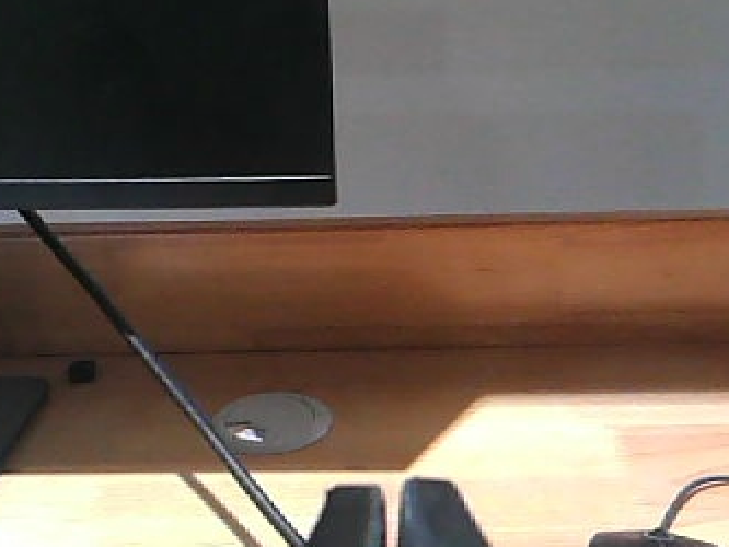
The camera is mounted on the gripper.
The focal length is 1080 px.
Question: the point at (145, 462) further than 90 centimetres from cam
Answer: Nope

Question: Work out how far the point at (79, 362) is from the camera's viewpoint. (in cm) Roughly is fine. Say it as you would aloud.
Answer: Sixty-five centimetres

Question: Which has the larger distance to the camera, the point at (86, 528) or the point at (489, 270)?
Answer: The point at (489, 270)

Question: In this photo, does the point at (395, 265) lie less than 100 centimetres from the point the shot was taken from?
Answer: Yep

